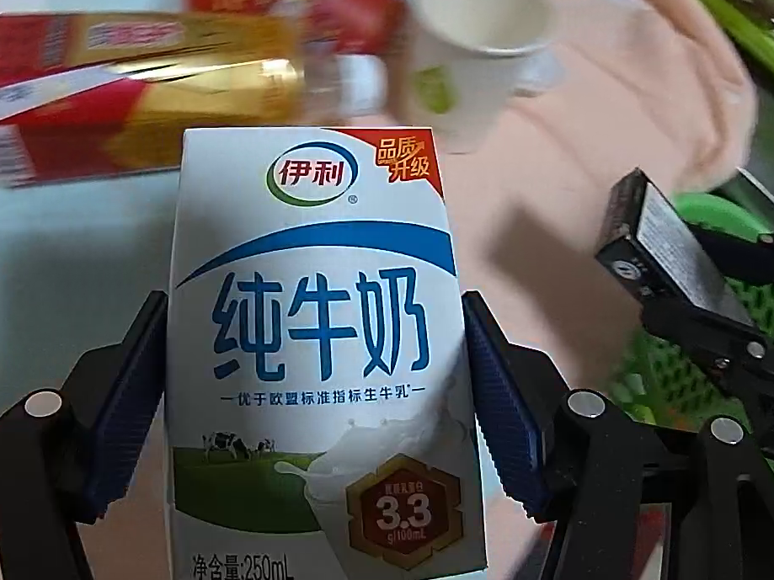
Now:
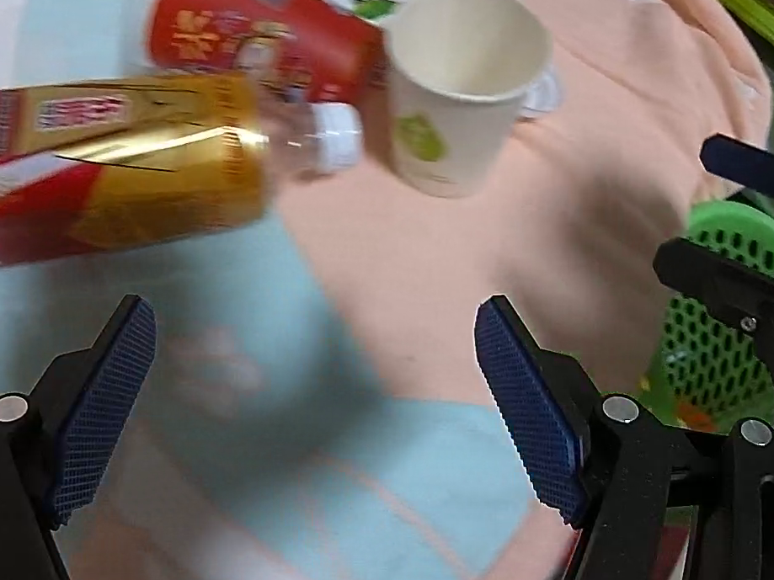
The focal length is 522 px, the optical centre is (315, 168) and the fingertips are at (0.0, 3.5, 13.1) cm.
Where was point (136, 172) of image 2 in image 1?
[182, 90]
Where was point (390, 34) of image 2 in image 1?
[410, 0]
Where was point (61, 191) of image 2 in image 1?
[108, 102]
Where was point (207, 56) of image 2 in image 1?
[243, 6]
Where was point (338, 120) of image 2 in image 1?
[361, 69]
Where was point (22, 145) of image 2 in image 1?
[74, 58]
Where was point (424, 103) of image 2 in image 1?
[440, 57]
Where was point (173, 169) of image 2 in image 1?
[217, 91]
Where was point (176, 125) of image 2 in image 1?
[222, 53]
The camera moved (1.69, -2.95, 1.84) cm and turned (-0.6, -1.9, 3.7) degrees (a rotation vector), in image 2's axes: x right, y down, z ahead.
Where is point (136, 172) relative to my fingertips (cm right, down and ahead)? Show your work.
Same point in image 1: (182, 90)
Lens distortion: small
Without the rotation = (182, 90) rotated by (0.6, 1.9, -3.7) degrees = (195, 93)
Disparity in y = 93 - 172 = -79 px
Pixels from centre = 93 - 168 = -75 px
Depth = (focal length * move down - pixels from centre * move ahead) / disparity = (522 * (-2.95) - (-75) * 1.84) / (-79) = (-1539.9 - (-138)) / (-79) = -1401.9 / (-79) = 17.7 cm
Right of the camera: about -6.3 cm
Down from the camera: about 0.1 cm
Offset = (right, down, depth) - fingertips = (-6.3, 0.1, 17.7) - (0.0, 3.5, 13.1) = (-6.3, -3.4, 4.6) cm
Between the fingers? no
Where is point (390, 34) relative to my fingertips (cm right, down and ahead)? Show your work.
Same point in image 1: (410, 0)
Lens distortion: too large to triangulate
Depth: about 19.7 cm
Right of the camera: about 2.9 cm
Down from the camera: about -5.2 cm
Offset = (right, down, depth) - fingertips = (2.9, -5.2, 19.7) - (0.0, 3.5, 13.1) = (2.9, -8.7, 6.6) cm
Between the fingers? no
